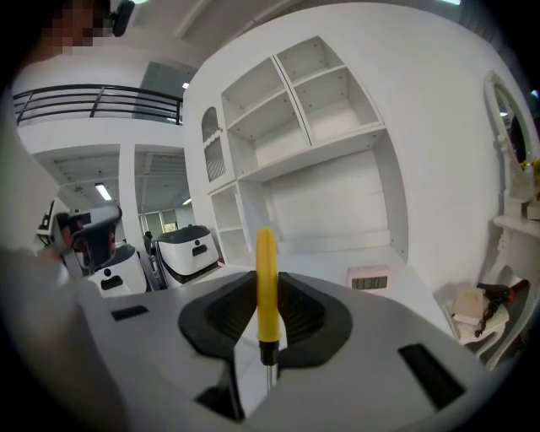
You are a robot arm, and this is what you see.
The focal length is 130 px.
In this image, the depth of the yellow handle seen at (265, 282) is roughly ten centimetres.
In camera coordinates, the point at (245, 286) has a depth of nine centimetres.
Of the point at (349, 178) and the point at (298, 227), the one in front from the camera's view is the point at (349, 178).
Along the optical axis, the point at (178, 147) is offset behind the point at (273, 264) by one hundred fifty-nine centimetres.
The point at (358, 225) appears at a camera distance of sixty-two centimetres.
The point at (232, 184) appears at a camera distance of sixty-eight centimetres.
